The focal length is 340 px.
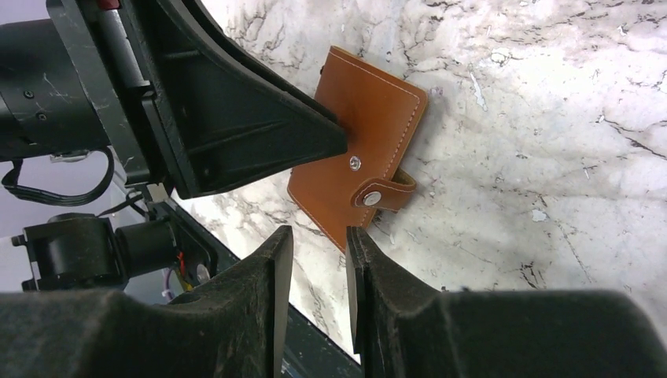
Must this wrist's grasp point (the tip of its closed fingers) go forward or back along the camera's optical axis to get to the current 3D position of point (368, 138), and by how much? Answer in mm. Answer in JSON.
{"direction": "forward", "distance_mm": 39}

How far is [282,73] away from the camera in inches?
10.05

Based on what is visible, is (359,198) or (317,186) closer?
(359,198)

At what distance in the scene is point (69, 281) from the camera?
326 mm

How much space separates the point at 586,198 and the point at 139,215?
0.529 metres

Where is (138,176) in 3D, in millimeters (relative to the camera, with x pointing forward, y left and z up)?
(144, 84, 7)

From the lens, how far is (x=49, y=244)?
0.328 meters

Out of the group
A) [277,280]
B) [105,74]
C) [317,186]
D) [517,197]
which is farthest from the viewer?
[317,186]

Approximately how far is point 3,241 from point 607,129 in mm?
455

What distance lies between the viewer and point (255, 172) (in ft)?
0.560

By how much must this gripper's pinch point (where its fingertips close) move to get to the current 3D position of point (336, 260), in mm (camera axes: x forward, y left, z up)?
(97, -7, -31)

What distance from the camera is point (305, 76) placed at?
239 mm

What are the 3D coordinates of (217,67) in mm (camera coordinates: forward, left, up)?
(145, 51, 53)

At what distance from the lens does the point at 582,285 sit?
0.472 ft

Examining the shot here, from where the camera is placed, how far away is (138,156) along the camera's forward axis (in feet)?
0.464

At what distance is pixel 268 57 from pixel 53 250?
28.3cm

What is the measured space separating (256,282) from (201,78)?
100mm

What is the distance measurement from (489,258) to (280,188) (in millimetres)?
167

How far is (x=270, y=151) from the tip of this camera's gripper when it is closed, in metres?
0.051

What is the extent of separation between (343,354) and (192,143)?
19.2 cm

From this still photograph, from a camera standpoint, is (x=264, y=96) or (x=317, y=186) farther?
(x=317, y=186)

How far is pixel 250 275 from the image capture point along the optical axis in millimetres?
90

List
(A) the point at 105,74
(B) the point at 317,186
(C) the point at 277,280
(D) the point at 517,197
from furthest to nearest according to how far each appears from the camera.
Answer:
(B) the point at 317,186
(D) the point at 517,197
(A) the point at 105,74
(C) the point at 277,280

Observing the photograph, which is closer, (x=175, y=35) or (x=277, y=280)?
(x=277, y=280)

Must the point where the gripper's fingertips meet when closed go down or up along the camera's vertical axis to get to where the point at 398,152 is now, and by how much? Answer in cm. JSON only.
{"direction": "up", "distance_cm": 3.8}

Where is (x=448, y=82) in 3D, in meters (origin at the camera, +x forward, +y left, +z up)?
(0.170, -0.056, 0.055)

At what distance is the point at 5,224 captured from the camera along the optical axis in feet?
1.752
